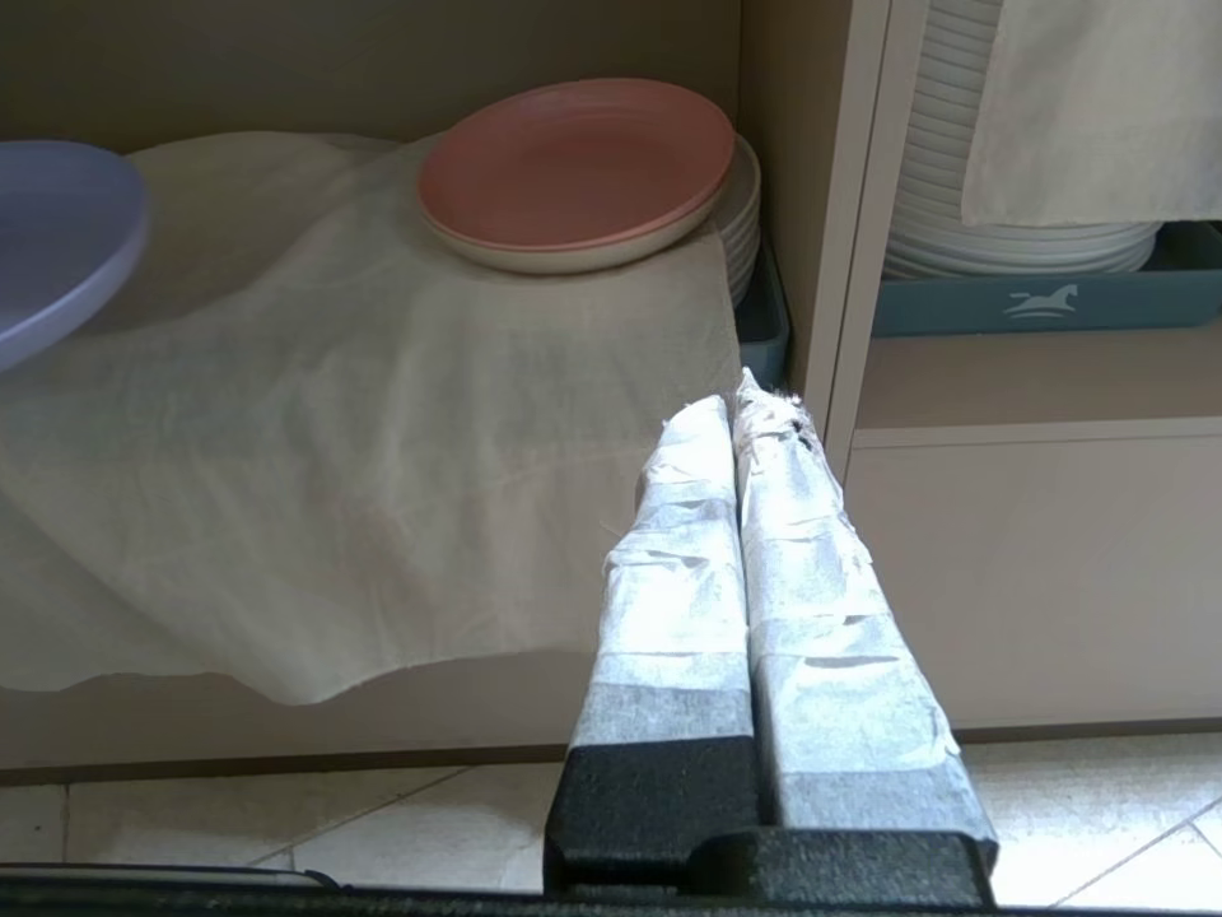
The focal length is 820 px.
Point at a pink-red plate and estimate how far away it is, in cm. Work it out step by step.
Position in the image: (589, 161)
Edges: (419, 186), (733, 145)
Apparent span = sqrt((733 - 419)**2 + (186 - 145)**2) = 317 px
Actual span ~ 19.1 cm
Distance = focal length * actual span / apparent span = 820 * 19.1 / 317 = 49.4 cm
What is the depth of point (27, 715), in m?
0.646
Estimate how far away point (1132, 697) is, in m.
0.678
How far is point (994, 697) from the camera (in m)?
0.666
